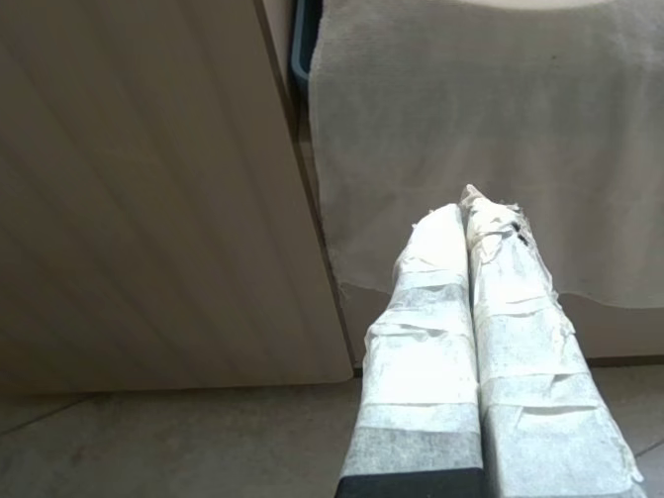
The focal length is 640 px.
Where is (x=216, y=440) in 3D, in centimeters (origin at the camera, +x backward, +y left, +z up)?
(-71.8, 12.4, -21.0)

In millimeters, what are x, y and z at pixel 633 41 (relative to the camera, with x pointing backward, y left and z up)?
(-326, -163, 113)

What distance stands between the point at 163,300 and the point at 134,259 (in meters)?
0.064

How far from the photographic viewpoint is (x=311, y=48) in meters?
0.370

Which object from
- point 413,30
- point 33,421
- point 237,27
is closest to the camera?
point 237,27

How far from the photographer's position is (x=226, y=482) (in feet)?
2.272

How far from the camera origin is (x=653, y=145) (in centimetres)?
36.3

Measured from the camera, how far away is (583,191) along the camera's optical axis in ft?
1.325

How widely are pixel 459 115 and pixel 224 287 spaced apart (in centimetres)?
24.2

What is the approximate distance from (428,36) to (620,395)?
19.43 inches

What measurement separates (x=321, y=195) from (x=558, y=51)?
0.175 m

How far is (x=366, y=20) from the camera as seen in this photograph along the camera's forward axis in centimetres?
34.7

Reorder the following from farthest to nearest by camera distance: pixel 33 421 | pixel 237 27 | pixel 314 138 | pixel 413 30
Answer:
pixel 33 421 > pixel 314 138 > pixel 413 30 > pixel 237 27

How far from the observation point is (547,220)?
0.432 meters

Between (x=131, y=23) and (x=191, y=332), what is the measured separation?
13.31 inches

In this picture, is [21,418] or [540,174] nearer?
[540,174]

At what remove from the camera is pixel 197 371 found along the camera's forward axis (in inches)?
26.40

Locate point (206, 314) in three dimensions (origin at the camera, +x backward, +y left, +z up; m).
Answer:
(-0.557, 0.104, -0.055)

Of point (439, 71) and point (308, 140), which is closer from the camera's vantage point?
point (439, 71)

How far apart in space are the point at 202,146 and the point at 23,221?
152 millimetres

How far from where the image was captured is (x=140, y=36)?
12.17 inches

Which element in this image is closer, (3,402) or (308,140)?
(308,140)

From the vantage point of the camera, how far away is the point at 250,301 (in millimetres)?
536
